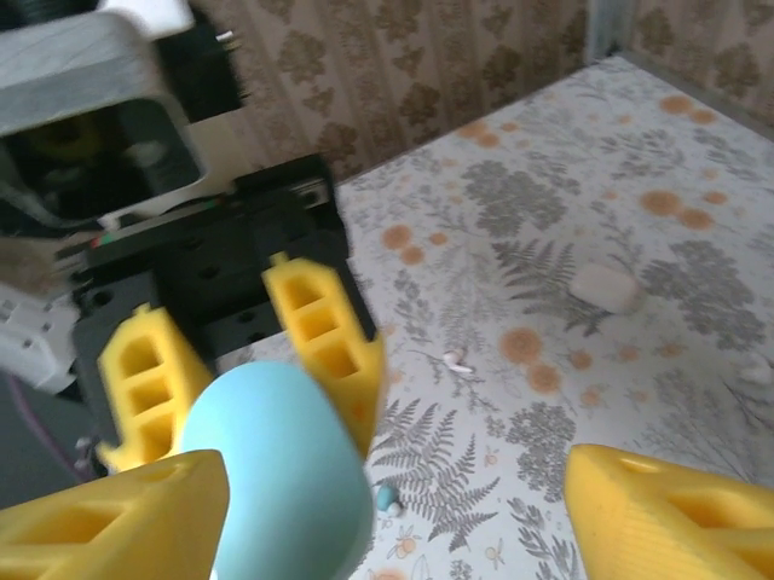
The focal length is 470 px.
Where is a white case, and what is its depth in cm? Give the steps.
Pixel: (608, 288)
Edges: (575, 273), (638, 300)
Size in pixels = √((638 − 575)² + (300 − 273)²) = 69 px
Physical size ≈ 6.4 cm
Distance = focal length × physical size / size in pixels = 470 × 6.4 / 69 = 43.6 cm
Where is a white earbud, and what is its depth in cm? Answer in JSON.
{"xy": [457, 359], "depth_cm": 47.1}
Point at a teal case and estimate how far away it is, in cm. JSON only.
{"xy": [284, 471], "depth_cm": 10.7}
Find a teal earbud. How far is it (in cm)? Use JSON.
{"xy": [385, 496], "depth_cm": 40.7}
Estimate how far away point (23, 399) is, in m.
0.389
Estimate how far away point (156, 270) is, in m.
0.152
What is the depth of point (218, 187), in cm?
16.1
